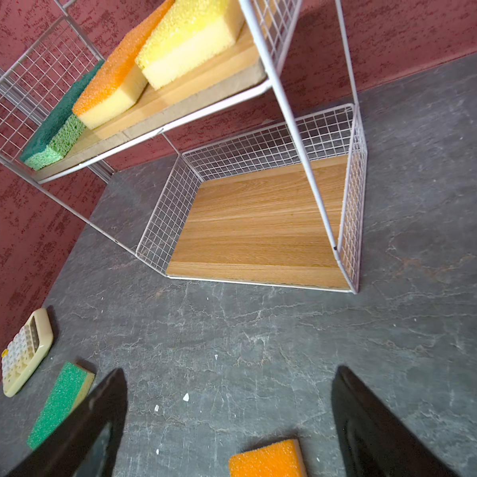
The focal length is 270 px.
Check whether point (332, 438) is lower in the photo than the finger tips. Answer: Yes.
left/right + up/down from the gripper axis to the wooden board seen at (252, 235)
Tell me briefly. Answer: Move the gripper 44mm to the right and 96mm down.
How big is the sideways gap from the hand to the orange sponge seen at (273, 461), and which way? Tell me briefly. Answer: Approximately 45mm to the right.
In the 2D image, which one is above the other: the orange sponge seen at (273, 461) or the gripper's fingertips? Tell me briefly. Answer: In the 2D image, the gripper's fingertips are above the orange sponge seen at (273, 461).
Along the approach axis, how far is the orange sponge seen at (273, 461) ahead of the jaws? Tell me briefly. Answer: 67mm along the approach axis.
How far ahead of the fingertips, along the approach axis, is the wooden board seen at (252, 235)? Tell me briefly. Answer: Estimated 289mm.
